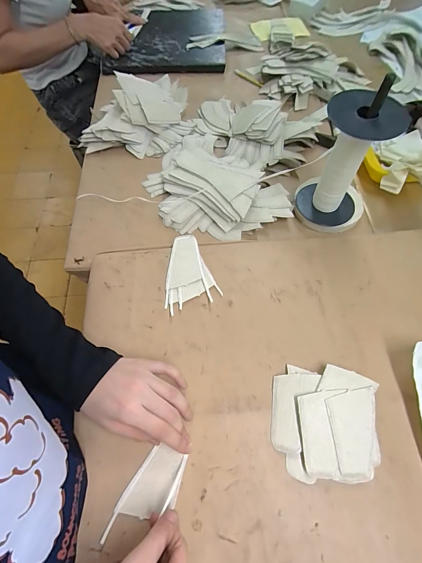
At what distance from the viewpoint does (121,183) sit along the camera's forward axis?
0.552m

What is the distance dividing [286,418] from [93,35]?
0.863 metres

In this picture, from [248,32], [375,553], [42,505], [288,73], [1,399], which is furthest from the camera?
[248,32]

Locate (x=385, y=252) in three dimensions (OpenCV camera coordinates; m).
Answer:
(0.262, -0.044, 0.429)

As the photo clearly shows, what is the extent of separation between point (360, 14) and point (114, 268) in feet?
3.102

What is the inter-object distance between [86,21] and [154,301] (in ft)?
2.124

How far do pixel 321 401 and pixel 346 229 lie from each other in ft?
0.942

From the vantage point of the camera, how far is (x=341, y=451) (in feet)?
1.010

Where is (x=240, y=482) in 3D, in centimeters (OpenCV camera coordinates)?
(3.2, 21.8, 31.0)

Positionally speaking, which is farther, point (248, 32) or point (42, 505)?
point (248, 32)

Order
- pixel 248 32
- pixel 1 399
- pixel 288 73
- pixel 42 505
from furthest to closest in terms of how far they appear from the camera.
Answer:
pixel 248 32, pixel 288 73, pixel 42 505, pixel 1 399

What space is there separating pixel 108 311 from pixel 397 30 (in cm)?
94.3

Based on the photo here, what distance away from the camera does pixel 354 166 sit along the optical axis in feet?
1.299

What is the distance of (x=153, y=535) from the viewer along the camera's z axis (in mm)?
252

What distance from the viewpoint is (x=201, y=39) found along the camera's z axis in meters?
0.675

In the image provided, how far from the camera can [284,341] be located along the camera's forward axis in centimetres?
38.2

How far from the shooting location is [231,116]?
589mm

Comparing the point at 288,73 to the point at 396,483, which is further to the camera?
the point at 288,73

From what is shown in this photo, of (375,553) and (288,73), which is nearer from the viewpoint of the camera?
(375,553)

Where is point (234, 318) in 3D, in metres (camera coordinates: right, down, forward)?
(0.033, 0.051, 0.396)

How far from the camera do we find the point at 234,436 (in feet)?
1.077

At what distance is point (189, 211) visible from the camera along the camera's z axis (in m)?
0.494

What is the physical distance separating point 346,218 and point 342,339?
213 mm
